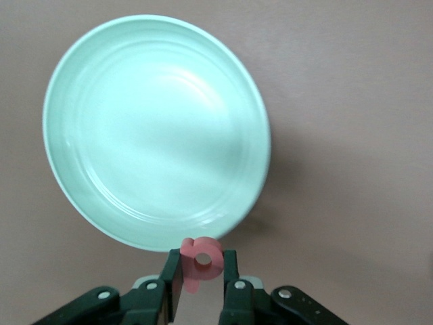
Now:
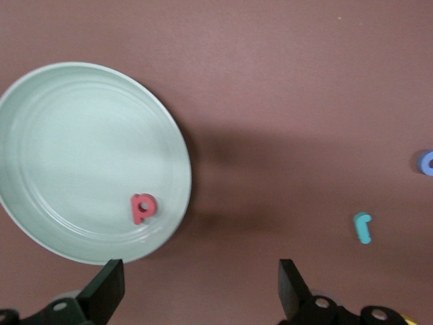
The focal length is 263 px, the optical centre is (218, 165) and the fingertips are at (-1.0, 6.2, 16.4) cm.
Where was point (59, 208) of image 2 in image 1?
[115, 191]
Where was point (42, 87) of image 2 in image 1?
[107, 46]
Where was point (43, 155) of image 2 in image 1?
[101, 132]
